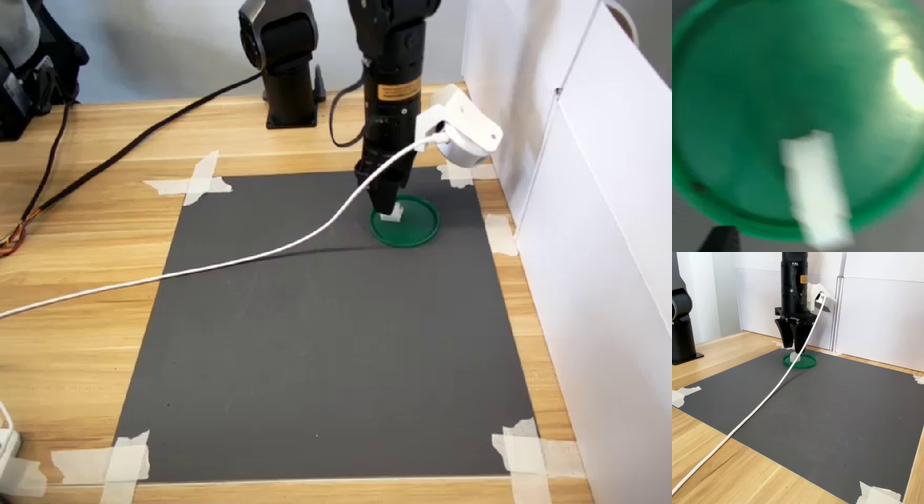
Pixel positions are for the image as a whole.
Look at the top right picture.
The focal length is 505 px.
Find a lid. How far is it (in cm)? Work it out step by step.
Position in the image: (792, 62)
Edges: (675, 25), (921, 177)
Apparent size = √((921 − 675)² + (177 − 25)²) = 289 px
True size ≈ 8.7 cm
Depth = focal length × true size ÷ apparent size = 505 × 8.7 ÷ 289 = 15.2 cm
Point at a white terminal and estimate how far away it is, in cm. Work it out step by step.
Position in the image: (815, 188)
Edges: (790, 199), (843, 185)
Apparent size = √((843 − 790)² + (199 − 185)²) = 55 px
True size ≈ 1.8 cm
Depth = focal length × true size ÷ apparent size = 505 × 1.8 ÷ 55 = 16.5 cm
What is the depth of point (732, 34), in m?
0.14
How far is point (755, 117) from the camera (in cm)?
15.4
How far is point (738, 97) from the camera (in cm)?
15.1
